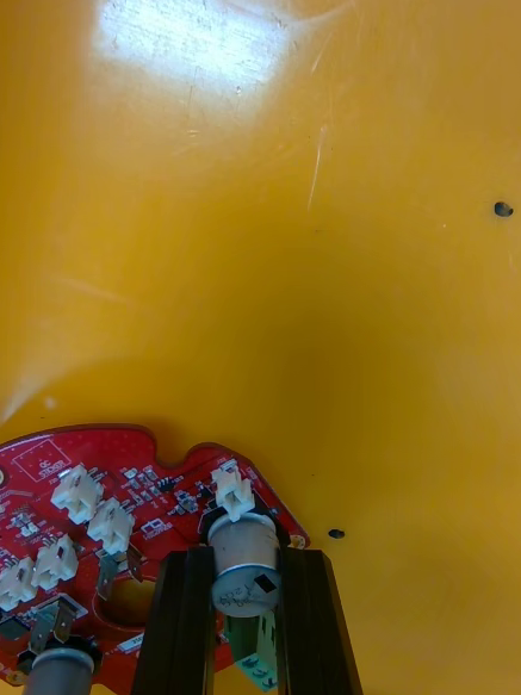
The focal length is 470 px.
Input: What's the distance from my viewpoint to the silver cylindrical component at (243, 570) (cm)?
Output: Around 9.2 cm.
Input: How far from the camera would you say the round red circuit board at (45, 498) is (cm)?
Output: It's 9.7 cm away.
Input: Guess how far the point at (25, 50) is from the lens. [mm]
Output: I'd say 84 mm.
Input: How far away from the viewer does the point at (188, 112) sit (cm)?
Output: Depth: 8.9 cm.
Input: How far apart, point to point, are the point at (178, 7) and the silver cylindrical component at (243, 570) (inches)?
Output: About 4.2 in, straight-line.
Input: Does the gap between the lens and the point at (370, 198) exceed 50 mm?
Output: yes
